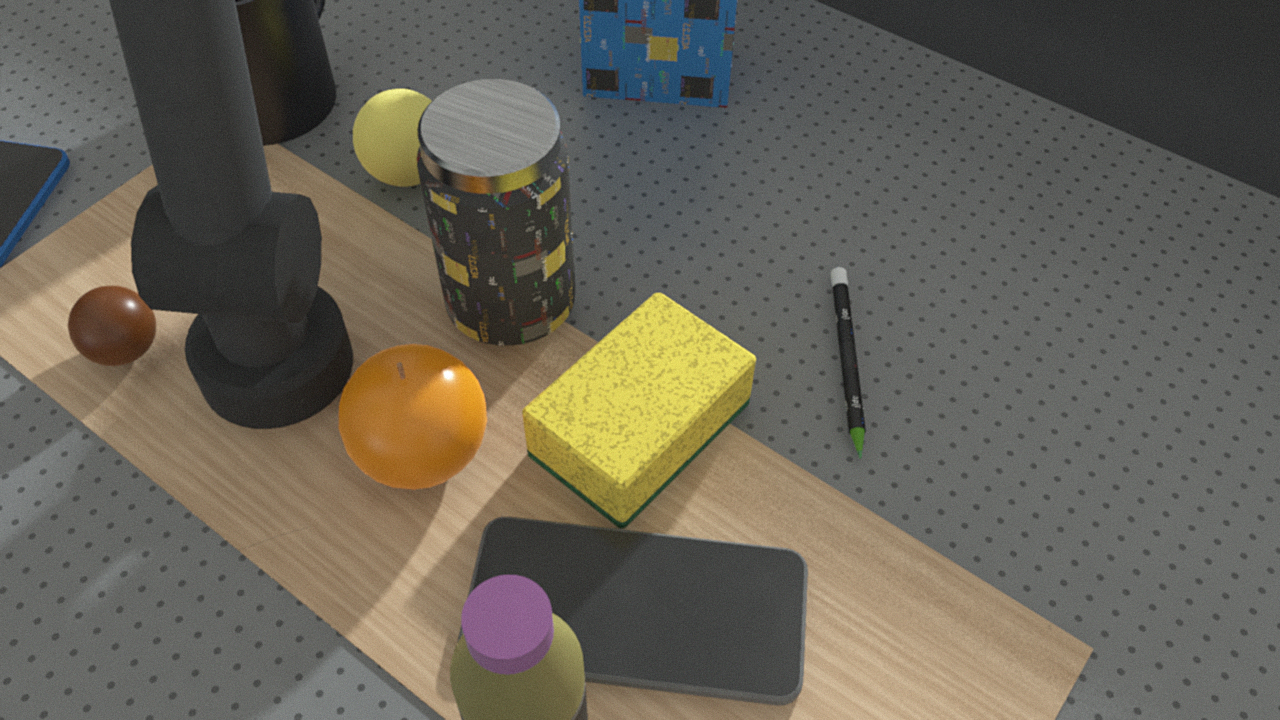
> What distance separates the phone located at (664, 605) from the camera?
21.0in
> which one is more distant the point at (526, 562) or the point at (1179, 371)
the point at (1179, 371)
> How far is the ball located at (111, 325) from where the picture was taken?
23.3in
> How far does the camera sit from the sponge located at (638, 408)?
22.0in
